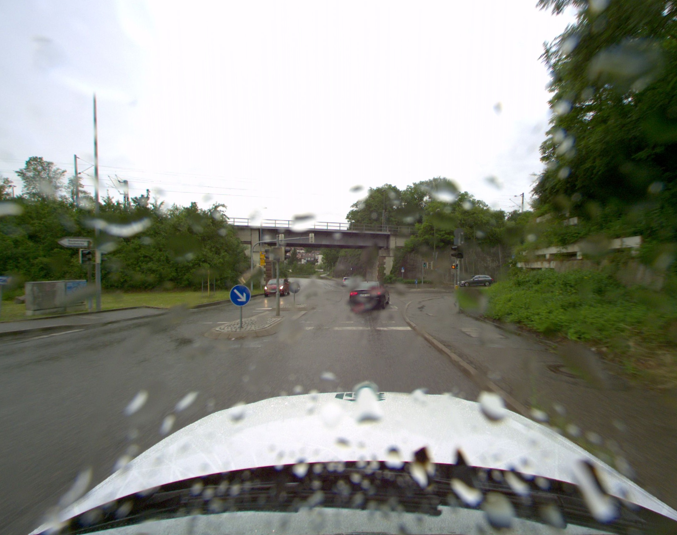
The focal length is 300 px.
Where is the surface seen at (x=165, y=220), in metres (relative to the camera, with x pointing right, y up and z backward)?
(-20.84, 5.50, -37.94)

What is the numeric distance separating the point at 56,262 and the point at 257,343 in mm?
29381

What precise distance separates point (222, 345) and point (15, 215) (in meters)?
36.7

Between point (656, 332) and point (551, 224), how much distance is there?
7.25 m

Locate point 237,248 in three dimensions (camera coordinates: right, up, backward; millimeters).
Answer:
(-11585, 2068, -35824)

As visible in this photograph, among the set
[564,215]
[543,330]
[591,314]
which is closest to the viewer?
[591,314]

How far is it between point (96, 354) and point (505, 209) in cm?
4784

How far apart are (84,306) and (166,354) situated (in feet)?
36.7

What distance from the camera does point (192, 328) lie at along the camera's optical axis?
9.75 meters

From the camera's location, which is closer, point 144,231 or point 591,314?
point 591,314

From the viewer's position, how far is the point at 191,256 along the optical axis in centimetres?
3276

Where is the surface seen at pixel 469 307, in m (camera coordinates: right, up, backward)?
(5.49, -1.65, -12.17)

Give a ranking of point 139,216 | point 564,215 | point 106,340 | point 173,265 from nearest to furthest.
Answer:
point 106,340
point 564,215
point 173,265
point 139,216

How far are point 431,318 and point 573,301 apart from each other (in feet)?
14.6

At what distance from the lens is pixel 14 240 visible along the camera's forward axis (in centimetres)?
2869

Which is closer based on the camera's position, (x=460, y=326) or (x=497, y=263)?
(x=460, y=326)

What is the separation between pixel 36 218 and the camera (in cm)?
3105

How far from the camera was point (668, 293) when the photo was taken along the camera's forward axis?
5.77 metres

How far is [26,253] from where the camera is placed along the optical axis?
27657 mm

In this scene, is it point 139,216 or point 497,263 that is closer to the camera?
point 139,216

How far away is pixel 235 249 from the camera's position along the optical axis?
3566cm

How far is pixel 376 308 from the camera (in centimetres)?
1403

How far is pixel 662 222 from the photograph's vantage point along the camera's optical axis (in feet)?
22.8
